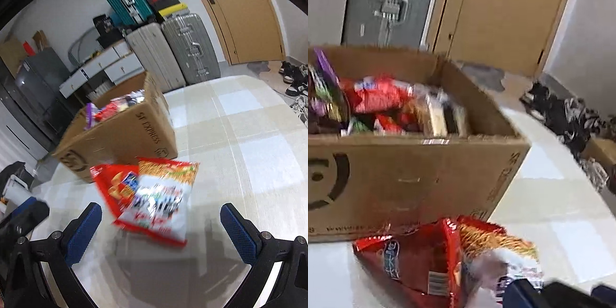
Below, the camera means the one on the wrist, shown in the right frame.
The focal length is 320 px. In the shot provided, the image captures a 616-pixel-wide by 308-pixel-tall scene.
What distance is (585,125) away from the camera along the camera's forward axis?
2256 millimetres

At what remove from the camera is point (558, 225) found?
37.6 centimetres

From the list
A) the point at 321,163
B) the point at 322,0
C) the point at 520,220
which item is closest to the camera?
the point at 321,163

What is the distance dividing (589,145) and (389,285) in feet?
6.071

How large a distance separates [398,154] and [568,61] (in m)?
3.031

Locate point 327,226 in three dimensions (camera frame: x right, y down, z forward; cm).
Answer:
(-10.9, 5.9, 24.2)

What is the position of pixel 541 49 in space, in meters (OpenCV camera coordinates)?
(0.786, -0.969, 2.865)

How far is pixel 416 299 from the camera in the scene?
22.1cm

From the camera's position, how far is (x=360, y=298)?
0.733 ft

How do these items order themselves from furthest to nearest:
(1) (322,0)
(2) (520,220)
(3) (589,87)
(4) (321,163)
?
(3) (589,87)
(1) (322,0)
(2) (520,220)
(4) (321,163)

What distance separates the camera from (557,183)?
0.451 meters

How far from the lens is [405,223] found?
278 mm

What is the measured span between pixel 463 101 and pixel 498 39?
8.123 feet

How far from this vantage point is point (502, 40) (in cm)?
265.0

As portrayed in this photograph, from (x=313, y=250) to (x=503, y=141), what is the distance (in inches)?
7.27

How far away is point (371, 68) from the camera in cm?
35.4

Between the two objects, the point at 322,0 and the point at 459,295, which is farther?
the point at 322,0

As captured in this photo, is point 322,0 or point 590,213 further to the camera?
point 322,0

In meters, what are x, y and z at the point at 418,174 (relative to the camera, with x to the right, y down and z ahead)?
(-0.034, 0.016, 0.246)

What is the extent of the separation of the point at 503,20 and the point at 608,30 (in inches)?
36.37

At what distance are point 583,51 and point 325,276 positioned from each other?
2.974m

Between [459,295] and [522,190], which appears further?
[522,190]

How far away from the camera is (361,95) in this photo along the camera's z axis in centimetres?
29.5
